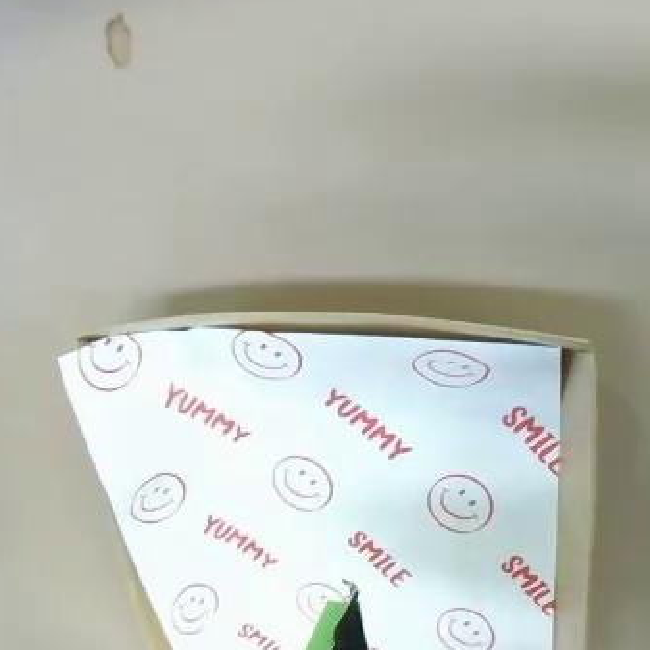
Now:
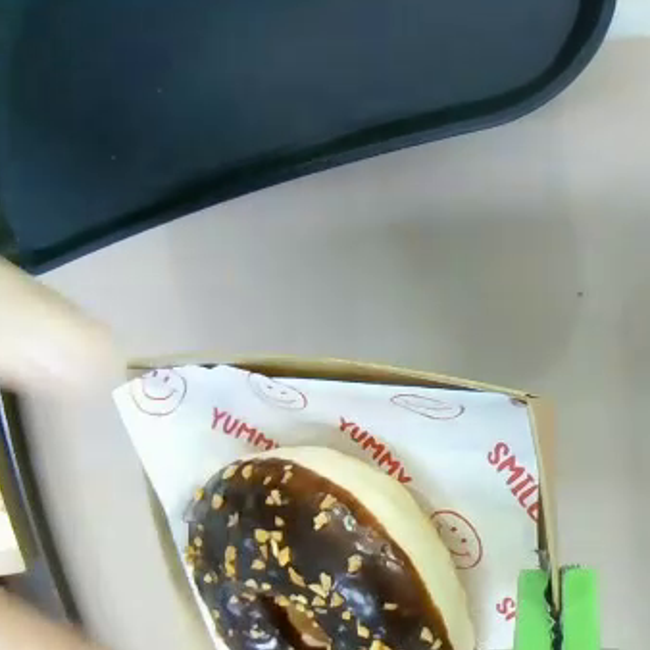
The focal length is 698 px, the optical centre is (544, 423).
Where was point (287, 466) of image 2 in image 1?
moved
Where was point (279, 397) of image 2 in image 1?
moved
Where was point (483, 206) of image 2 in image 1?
out of view
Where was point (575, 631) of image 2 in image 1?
moved
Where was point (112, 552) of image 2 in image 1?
out of view
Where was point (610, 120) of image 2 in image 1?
out of view
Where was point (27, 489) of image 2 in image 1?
out of view
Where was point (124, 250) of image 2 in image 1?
out of view
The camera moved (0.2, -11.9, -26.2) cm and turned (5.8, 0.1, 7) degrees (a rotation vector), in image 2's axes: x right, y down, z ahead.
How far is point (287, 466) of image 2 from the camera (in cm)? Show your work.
Match in image 1: it moved, so can't triangulate
Depth ≈ 15.0 cm
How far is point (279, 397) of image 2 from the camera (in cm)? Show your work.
Match in image 1: it moved, so can't triangulate
Depth ≈ 15.3 cm
